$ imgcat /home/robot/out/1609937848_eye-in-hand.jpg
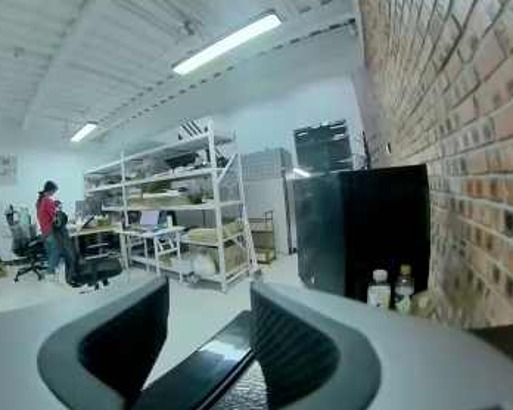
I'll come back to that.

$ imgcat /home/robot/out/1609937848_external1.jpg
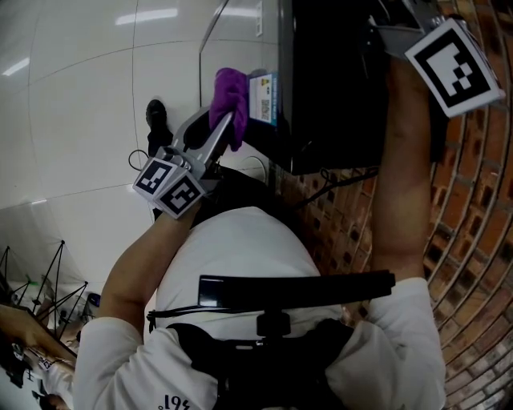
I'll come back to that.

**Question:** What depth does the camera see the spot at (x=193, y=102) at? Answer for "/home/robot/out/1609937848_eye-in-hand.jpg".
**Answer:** 10.4 ft.

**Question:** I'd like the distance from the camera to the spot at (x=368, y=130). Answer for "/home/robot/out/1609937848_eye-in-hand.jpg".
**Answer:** 9.8 ft.

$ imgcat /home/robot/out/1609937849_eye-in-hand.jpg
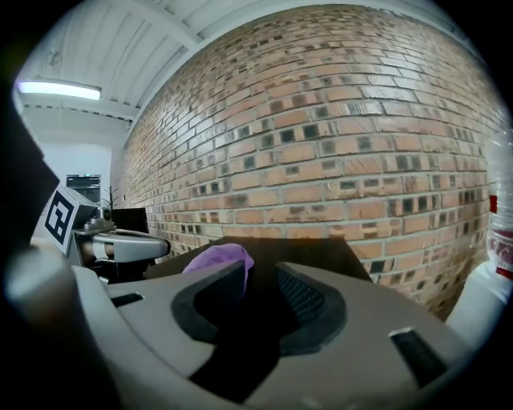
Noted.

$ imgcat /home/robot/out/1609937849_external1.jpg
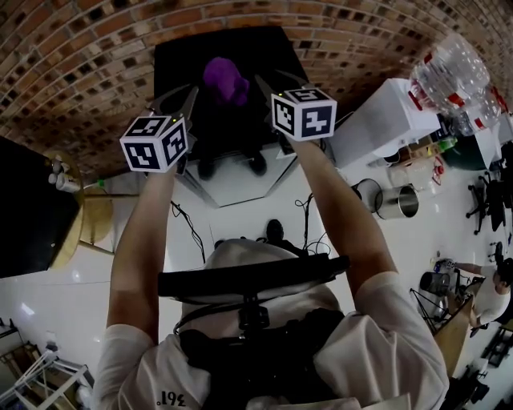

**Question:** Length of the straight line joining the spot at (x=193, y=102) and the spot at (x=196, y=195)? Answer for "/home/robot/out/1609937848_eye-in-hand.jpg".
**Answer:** 5.1 ft.

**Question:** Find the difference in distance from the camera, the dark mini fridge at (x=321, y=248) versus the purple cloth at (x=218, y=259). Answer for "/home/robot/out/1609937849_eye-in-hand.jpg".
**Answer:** 0.4 ft.

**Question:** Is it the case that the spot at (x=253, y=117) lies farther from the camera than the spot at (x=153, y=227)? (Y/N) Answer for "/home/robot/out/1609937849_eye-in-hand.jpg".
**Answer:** N.

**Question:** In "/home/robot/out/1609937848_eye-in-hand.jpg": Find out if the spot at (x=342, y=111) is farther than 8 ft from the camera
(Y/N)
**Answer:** Y.

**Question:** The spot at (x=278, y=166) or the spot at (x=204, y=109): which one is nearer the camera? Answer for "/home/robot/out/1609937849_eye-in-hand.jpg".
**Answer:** The spot at (x=278, y=166).

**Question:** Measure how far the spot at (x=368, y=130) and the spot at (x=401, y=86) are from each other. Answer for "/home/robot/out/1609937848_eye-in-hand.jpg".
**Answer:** 7.0 ft.

